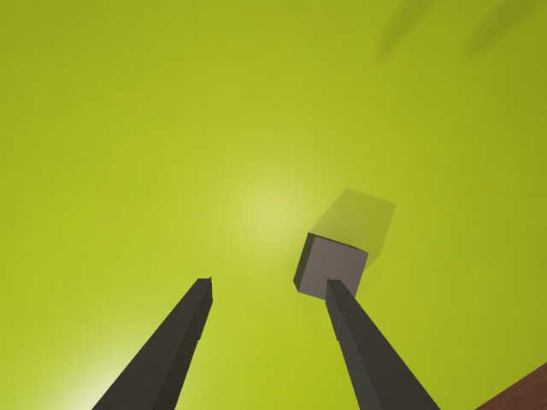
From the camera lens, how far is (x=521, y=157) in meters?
0.254

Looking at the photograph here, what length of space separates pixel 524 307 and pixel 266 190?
0.916ft

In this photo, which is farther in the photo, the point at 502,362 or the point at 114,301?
the point at 502,362

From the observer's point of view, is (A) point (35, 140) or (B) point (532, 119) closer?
(A) point (35, 140)

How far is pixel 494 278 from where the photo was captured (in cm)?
25.3

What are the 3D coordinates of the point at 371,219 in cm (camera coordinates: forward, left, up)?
(24.6, -9.3, -1.3)

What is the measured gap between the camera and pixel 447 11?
0.250 meters

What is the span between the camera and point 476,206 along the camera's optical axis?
25.2 centimetres

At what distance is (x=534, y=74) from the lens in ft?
0.836

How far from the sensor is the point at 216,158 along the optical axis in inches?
9.38

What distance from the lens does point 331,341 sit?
0.244 meters

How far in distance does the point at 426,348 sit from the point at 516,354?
93mm

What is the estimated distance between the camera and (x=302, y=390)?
243mm

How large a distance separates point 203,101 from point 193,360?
23.8 centimetres

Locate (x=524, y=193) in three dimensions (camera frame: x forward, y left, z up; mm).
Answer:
(255, -247, 11)

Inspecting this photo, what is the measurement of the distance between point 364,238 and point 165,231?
186mm

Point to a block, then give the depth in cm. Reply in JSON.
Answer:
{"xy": [328, 264], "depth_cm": 21.2}

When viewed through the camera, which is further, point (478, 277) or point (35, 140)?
point (478, 277)
